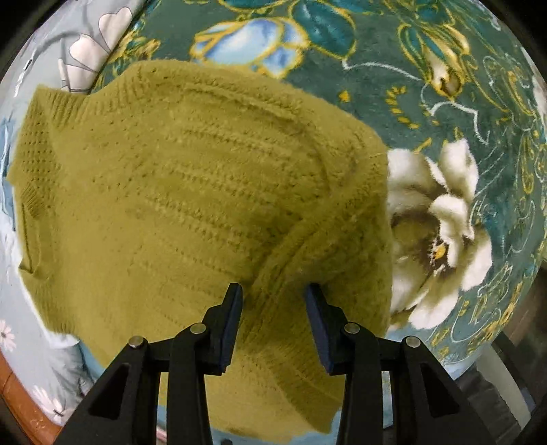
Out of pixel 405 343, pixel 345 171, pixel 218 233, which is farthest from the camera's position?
pixel 218 233

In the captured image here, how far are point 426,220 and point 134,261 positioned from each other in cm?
21.5

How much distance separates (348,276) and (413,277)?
0.218 feet

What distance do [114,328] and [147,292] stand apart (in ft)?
0.266

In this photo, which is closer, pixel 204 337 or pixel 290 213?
pixel 204 337

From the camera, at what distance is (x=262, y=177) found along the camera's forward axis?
4.37 inches

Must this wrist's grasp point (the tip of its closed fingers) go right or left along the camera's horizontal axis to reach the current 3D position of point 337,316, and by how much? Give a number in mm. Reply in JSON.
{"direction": "right", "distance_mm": 28}

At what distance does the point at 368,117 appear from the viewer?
0.100 meters

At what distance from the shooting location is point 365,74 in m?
0.091

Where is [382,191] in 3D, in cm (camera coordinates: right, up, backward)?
(5.6, 2.3, -9.5)

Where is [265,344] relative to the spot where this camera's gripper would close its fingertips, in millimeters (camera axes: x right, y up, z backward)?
(-6, -36, 0)

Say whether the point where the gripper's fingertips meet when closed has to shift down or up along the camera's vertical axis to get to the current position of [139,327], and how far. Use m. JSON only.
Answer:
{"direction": "down", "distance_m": 0.044}

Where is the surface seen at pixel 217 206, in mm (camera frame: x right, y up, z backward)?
(-32, 18, -118)

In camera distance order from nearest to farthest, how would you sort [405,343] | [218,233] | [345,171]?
[405,343], [345,171], [218,233]

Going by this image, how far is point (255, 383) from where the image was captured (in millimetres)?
138

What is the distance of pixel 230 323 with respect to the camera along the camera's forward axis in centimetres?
8.6

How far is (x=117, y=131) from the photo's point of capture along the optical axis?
0.366 feet

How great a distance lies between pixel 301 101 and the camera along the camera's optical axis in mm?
95

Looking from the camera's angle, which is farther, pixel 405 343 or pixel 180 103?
pixel 180 103

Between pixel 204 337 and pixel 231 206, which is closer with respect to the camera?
pixel 204 337

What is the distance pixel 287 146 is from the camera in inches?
4.17

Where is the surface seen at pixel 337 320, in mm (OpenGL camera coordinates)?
(28, -36, -82)

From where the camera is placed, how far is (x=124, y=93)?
99 millimetres

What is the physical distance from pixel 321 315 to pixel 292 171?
0.073 metres

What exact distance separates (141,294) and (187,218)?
3.15 inches

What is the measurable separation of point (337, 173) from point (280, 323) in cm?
9.4

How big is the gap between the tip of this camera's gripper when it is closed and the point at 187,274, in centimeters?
5.9
